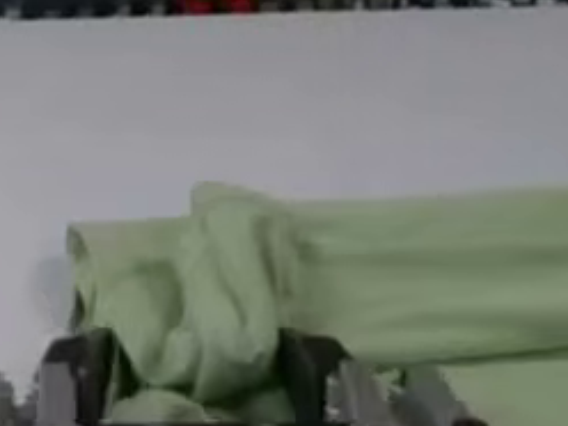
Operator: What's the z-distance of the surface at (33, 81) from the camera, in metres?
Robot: 0.413 m
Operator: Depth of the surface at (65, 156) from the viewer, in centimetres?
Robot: 33.0 cm
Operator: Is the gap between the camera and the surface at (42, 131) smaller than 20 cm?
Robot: no
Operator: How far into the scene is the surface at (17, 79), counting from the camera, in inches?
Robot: 16.4 in
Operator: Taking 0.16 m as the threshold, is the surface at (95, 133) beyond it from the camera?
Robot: yes
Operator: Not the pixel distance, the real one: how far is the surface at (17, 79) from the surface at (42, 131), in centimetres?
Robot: 8.2 cm
